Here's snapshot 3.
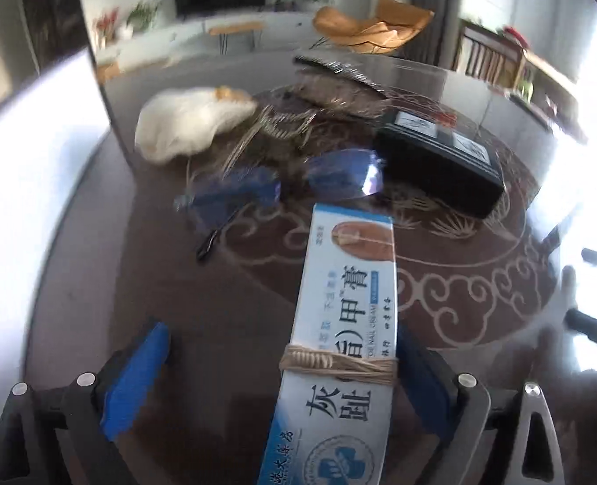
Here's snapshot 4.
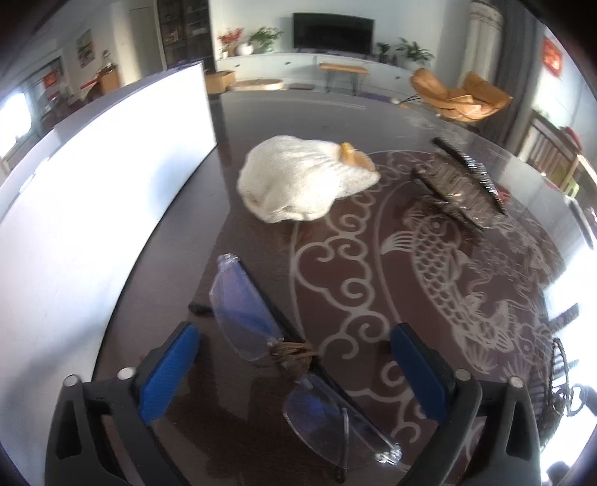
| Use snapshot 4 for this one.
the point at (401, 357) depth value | 8.7cm. |
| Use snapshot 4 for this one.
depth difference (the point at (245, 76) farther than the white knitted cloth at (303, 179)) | 182.2cm. |
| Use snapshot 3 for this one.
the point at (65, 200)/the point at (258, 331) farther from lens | The point at (65, 200). |
